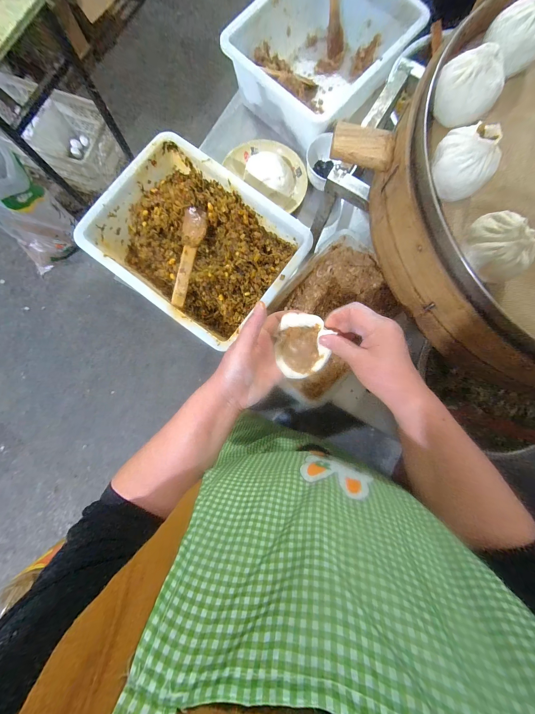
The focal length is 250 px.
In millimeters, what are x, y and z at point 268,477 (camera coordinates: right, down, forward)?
(1, 132, 269)

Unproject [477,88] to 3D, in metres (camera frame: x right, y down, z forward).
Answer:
(0.224, -0.286, 0.261)

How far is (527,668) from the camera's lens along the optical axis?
0.468 feet

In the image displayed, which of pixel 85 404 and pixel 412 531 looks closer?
pixel 412 531

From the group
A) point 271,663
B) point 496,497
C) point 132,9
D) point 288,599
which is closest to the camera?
point 271,663

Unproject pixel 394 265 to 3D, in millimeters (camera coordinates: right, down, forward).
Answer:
(165, -120, 320)

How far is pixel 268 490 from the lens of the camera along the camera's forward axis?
0.246 metres

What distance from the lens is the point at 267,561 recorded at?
18.1cm

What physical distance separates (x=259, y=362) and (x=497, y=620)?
280 millimetres

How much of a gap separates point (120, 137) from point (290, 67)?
41.61 inches

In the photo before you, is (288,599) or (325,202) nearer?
(288,599)

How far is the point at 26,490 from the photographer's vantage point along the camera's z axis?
126.2 cm

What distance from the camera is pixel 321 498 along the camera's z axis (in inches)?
8.98

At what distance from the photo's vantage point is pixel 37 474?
1.260m

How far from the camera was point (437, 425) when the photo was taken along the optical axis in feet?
0.823

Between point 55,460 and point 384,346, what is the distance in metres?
1.671

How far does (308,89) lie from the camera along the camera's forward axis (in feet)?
1.932

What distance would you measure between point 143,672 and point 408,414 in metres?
0.277

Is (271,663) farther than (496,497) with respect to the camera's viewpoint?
No

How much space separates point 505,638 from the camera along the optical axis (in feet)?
0.508

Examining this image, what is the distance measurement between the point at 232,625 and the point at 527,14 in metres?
0.619

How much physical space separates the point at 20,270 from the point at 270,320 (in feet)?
5.639

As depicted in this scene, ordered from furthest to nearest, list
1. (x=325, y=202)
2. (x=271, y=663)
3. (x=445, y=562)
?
(x=325, y=202) → (x=445, y=562) → (x=271, y=663)
